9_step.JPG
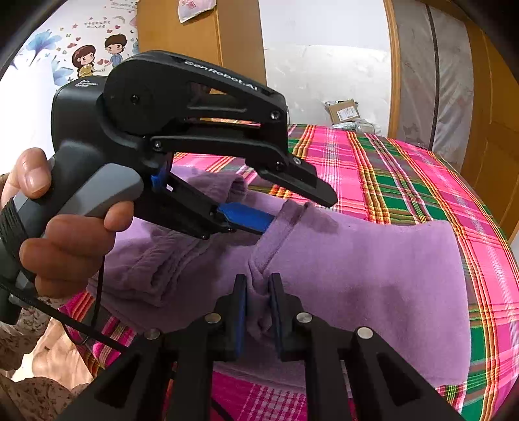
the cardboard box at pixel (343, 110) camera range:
105 cm
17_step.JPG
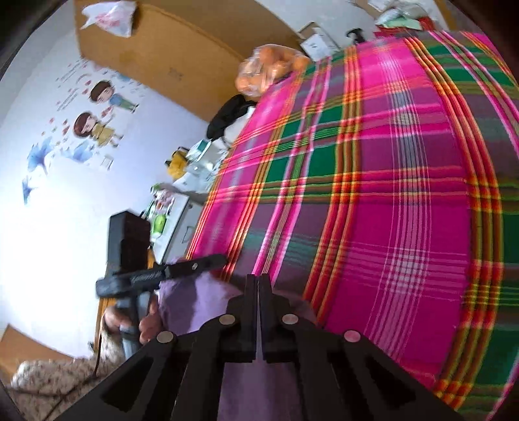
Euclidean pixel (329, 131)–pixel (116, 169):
149 cm
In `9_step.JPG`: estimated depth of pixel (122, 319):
13 cm
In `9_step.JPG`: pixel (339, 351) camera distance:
6 cm
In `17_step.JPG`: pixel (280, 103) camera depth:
33 cm
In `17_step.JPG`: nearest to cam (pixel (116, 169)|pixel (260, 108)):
Pixel (260, 108)
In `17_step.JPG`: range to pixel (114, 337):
20 cm
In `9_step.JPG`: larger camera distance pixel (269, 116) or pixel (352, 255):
Pixel (352, 255)
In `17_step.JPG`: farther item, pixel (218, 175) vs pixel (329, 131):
Pixel (218, 175)
